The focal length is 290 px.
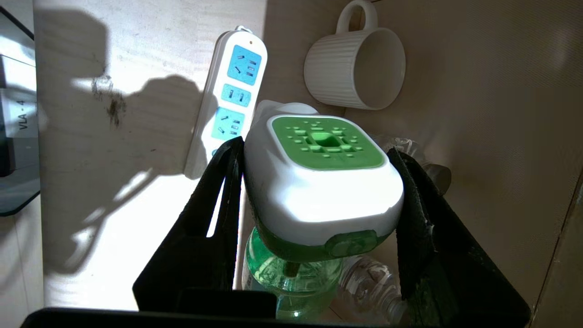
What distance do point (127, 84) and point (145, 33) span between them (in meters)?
0.054

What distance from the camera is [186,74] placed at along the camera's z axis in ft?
1.038

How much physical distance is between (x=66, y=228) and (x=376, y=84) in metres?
0.384

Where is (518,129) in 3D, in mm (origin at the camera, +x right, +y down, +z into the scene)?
(213, -35, 275)

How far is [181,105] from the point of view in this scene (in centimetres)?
32.2

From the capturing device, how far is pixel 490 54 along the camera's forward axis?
29.5 cm

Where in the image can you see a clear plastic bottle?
(378, 278)

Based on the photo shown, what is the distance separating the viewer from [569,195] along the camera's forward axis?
9.57 inches

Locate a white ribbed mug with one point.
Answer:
(359,68)

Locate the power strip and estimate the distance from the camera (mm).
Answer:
(227,90), 317 mm

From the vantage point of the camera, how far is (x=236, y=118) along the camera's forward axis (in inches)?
12.99

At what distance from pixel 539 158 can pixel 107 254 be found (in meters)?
0.439

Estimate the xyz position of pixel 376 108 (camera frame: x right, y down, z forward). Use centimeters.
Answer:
(10.3, -7.1, 36.1)

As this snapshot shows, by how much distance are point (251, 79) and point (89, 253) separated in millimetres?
253

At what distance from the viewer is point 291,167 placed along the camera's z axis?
0.088 metres

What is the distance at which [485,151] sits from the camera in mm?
298

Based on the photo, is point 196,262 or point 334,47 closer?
point 196,262

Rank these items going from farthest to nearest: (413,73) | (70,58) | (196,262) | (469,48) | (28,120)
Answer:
(28,120), (413,73), (469,48), (70,58), (196,262)

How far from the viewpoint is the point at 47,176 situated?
276mm
